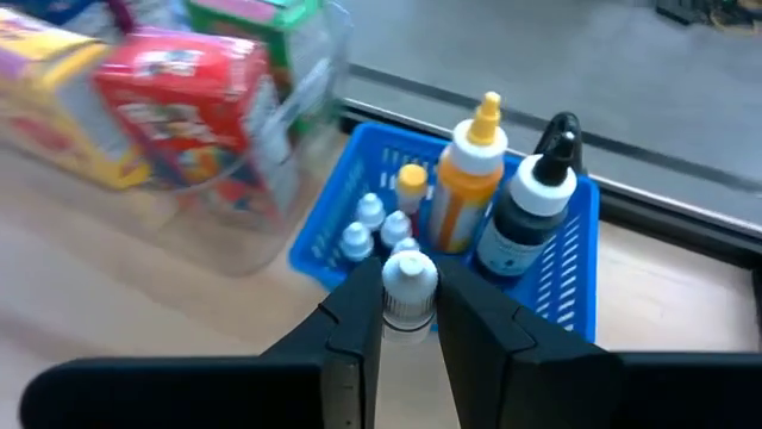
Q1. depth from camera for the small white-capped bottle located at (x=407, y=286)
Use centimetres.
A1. ~9.4 cm

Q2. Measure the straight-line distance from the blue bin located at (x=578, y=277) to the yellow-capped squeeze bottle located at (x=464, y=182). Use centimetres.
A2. ~8.1 cm

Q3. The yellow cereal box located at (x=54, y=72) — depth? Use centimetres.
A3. ~17.8 cm

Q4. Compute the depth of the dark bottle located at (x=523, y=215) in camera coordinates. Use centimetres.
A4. ~19.7 cm

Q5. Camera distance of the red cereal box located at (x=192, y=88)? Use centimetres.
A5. ~17.8 cm

